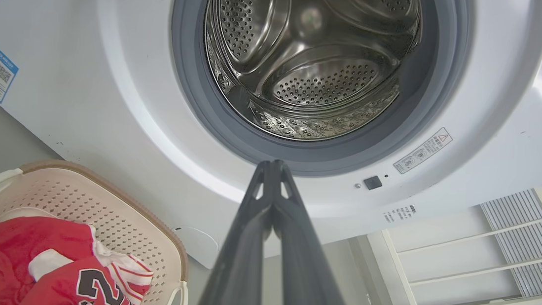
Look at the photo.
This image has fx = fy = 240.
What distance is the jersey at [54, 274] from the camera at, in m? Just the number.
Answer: 0.327
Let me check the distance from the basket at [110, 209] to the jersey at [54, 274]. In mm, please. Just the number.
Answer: 113
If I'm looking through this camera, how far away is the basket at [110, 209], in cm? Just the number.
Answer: 40.9
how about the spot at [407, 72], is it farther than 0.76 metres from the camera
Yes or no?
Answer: No
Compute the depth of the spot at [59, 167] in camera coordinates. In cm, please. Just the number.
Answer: 34.1
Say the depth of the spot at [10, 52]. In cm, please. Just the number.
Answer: 32.7
